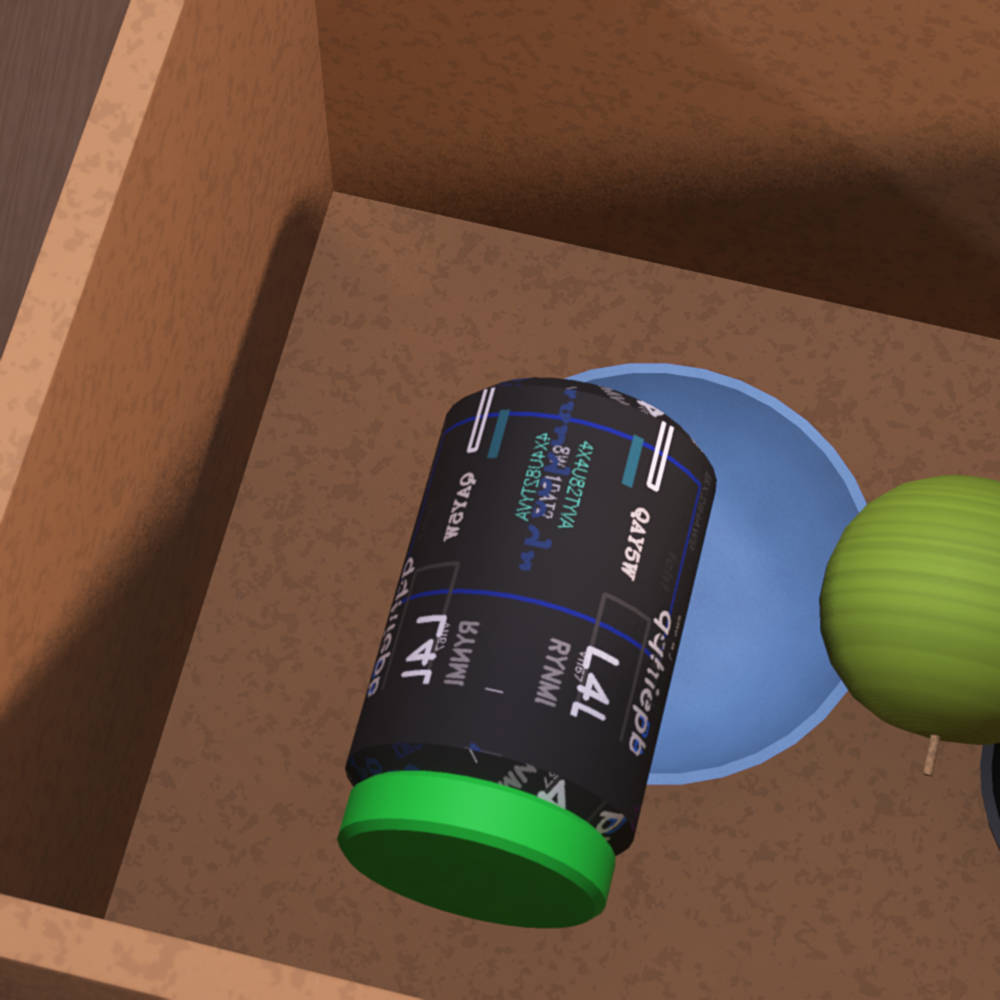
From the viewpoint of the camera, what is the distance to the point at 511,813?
0.62 meters

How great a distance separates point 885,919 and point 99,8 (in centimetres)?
104.3

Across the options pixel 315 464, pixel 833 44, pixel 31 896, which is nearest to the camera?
pixel 31 896

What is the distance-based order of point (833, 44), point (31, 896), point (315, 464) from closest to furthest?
point (31, 896) → point (833, 44) → point (315, 464)

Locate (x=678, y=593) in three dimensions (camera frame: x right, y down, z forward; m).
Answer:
(0.044, 0.023, 0.668)

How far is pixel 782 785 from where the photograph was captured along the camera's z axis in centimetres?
73.3

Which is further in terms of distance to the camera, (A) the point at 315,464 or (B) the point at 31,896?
(A) the point at 315,464

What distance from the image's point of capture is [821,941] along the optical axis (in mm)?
716

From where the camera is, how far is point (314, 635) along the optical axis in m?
0.75

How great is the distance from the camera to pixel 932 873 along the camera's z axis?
72.4cm

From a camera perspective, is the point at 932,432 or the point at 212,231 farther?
the point at 932,432

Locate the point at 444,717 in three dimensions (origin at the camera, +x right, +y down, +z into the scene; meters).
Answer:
(-0.013, 0.051, 0.632)

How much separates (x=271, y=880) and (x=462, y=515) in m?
0.13

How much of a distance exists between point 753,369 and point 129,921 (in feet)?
0.79

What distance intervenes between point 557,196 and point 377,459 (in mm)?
92

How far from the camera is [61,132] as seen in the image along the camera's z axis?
1.58 metres

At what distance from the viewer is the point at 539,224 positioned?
0.79m

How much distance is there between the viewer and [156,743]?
73.2 centimetres

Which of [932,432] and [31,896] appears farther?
[932,432]

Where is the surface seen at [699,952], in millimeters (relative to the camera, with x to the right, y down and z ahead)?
(53, 121, 714)

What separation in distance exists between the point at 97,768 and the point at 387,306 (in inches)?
7.41

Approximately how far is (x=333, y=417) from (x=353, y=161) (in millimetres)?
76

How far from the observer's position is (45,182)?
5.138ft
